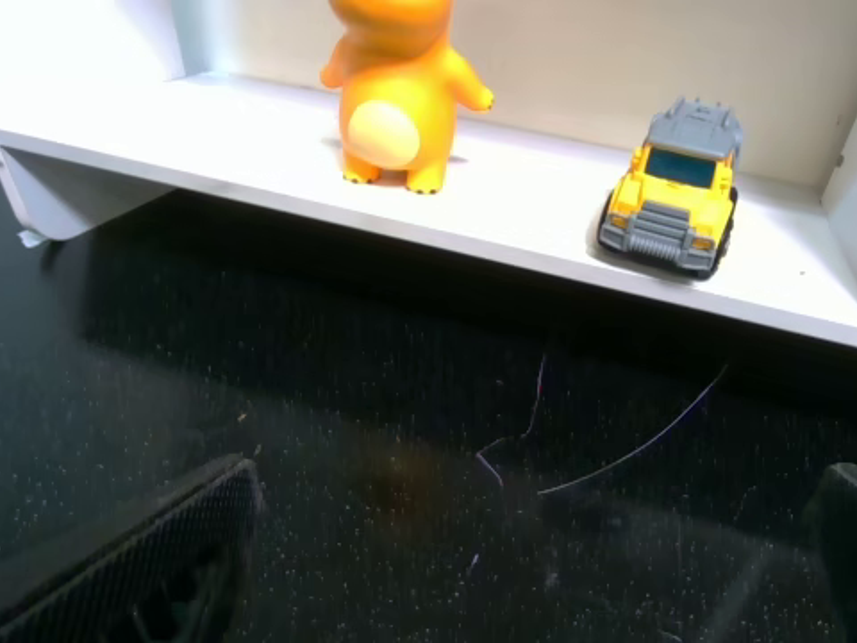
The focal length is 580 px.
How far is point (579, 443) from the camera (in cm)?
31.6
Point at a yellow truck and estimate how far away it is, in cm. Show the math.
Position in the image: (670, 206)
Opposite edges: (631, 167), (736, 200)
Span in pixels = √((736 - 631)² + (200 - 167)²) = 110 px
Actual span ≈ 5.4 cm
Distance from the camera = focal length · actual span / span in pixels = 580 · 5.4 / 110 = 28.5 cm
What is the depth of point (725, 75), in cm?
40.1
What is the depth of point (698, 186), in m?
0.278
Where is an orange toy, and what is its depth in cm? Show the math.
Position in the image: (404, 77)
Opposite edges: (343, 97), (493, 97)
Span in pixels = 493 - 343 = 150 px
Actual span ≈ 8.3 cm
Distance from the camera = focal length · actual span / span in pixels = 580 · 8.3 / 150 = 32.1 cm
